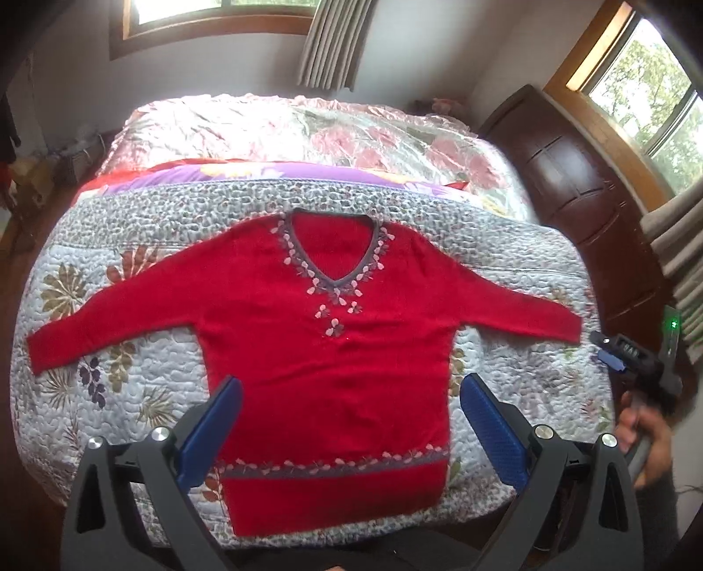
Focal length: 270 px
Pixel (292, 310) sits 44 cm from the camera.
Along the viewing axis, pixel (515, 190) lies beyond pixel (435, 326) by 52 cm.
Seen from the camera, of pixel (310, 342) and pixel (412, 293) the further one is pixel (412, 293).
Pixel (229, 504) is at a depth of 30 cm.
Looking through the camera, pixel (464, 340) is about 50 cm away.
